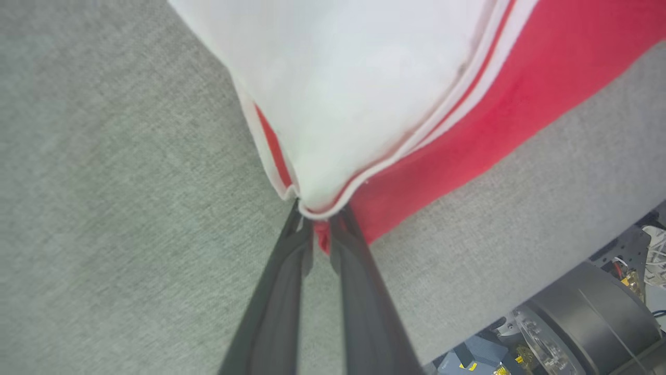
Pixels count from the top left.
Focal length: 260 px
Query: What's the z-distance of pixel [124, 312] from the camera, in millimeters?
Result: 109 millimeters.
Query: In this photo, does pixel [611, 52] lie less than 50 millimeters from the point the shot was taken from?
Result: No.
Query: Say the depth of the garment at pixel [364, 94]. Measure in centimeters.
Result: 8.9 centimeters.
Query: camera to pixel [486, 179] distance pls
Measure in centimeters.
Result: 11.3 centimeters.
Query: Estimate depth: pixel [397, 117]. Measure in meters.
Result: 0.092 meters.
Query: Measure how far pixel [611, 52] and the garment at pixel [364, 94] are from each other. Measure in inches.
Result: 4.1 inches.
